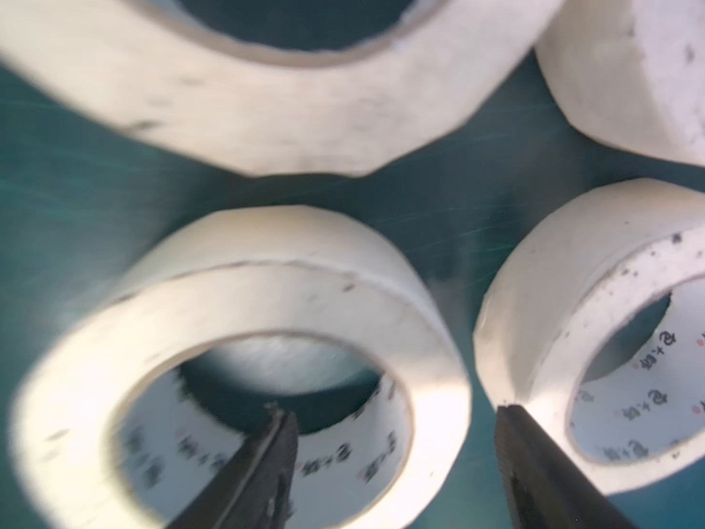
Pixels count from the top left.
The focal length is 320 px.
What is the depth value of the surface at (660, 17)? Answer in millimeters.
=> ~61 millimeters
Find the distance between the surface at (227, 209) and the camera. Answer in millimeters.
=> ~106 millimeters
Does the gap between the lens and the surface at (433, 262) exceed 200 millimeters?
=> No
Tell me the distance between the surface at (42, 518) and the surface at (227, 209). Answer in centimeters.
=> ~15 centimeters
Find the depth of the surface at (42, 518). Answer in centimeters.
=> ~15 centimeters
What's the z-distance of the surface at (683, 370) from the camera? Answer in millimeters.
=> ~126 millimeters
